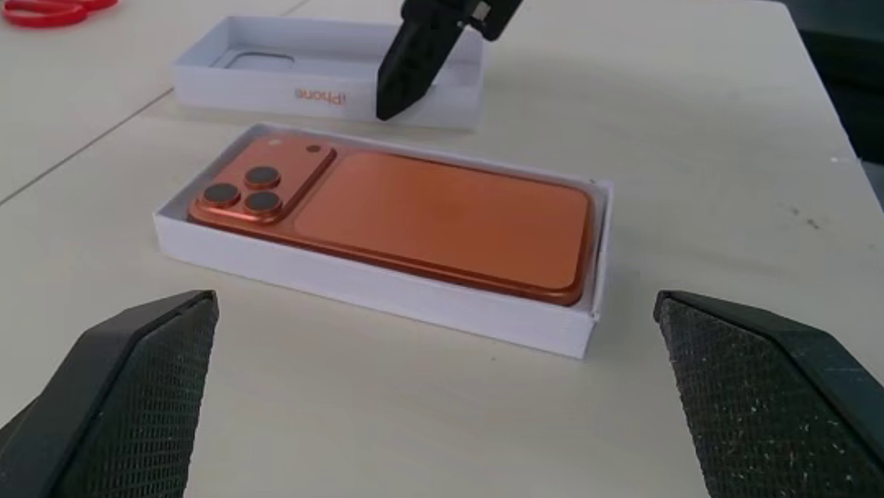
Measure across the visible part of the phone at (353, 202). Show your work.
Physical size ~ 15.8 cm
Edge pixels: (216, 175), (592, 250)
Apparent size = sqrt((592 - 216)**2 + (250 - 175)**2) = 383 px
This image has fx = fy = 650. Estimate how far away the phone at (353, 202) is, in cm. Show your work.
Distance from the camera = focal length * physical size / apparent size = 650 * 15.8 / 383 = 26.8 cm
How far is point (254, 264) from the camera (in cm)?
25.4
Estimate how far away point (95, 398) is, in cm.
6.5
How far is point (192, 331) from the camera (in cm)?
9.0
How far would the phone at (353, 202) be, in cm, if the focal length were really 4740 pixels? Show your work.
Distance from the camera = focal length * physical size / apparent size = 4740 * 15.8 / 383 = 195.5 cm
